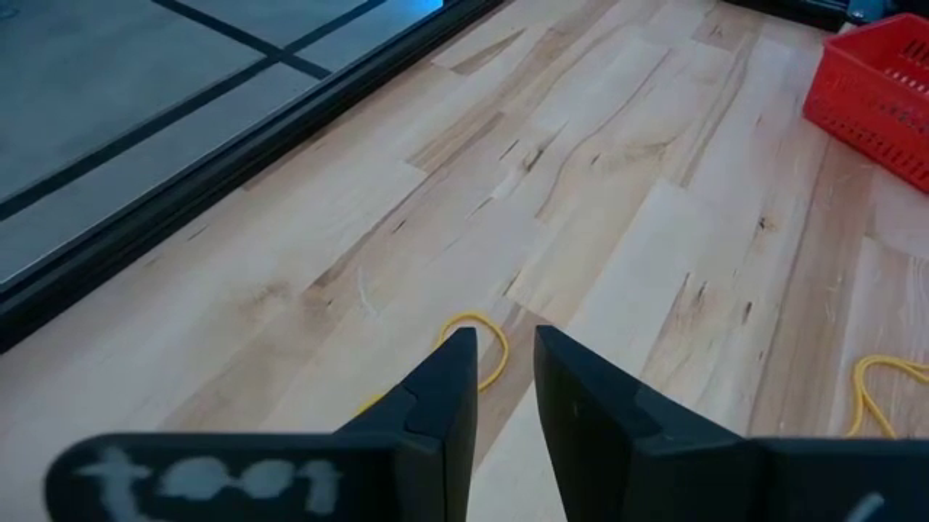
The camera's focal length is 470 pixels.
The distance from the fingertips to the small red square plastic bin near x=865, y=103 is 38.3 cm.
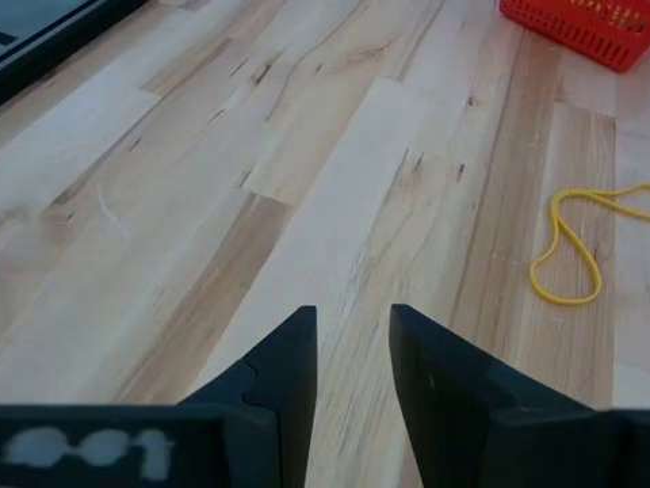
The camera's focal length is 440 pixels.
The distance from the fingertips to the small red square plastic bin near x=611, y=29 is 36.6 cm.
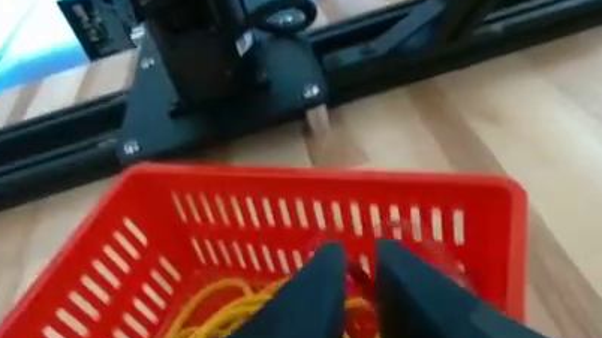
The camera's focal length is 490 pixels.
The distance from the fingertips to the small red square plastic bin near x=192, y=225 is 11.2 cm.
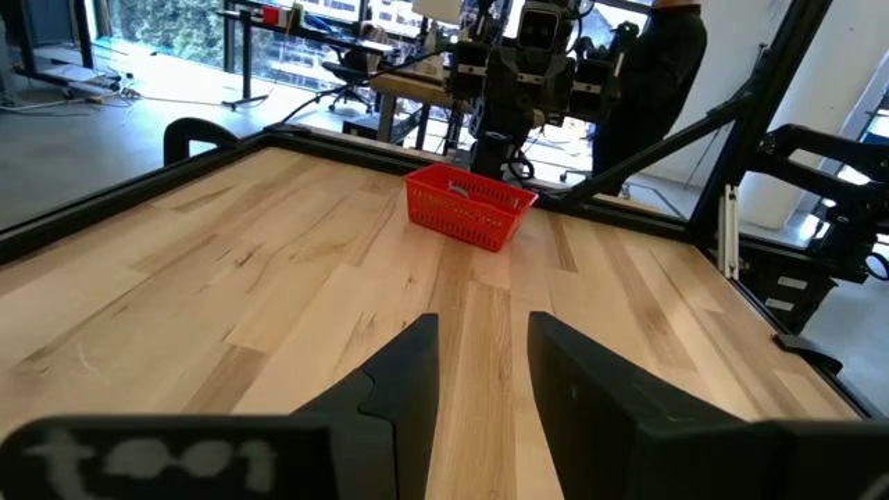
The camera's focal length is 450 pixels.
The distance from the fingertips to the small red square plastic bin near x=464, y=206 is 43.2 cm.
